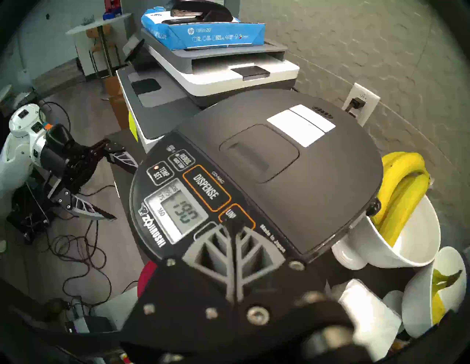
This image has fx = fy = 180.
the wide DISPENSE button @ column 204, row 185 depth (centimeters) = 13.9
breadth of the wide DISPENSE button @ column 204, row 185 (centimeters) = 1.9
